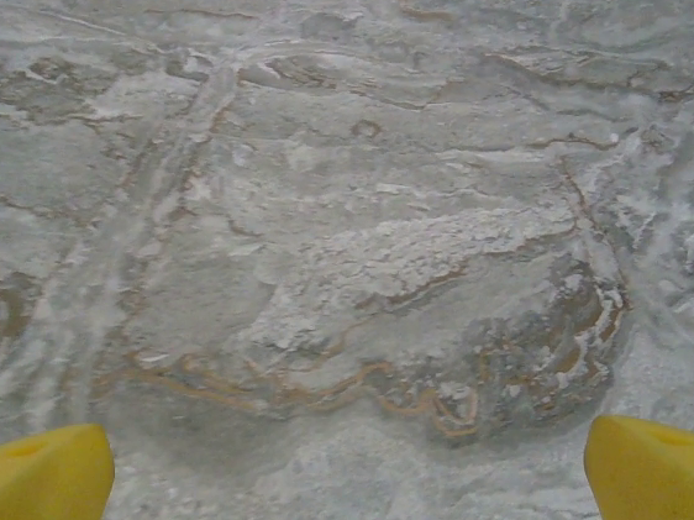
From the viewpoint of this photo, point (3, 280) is 0.207 meters away.
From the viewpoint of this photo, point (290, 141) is 0.239 meters away.
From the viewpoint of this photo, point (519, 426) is 0.182 meters away.
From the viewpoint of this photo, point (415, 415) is 0.184 meters away.
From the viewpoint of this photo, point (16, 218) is 0.220 meters away.
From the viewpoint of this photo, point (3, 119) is 0.245 meters away.
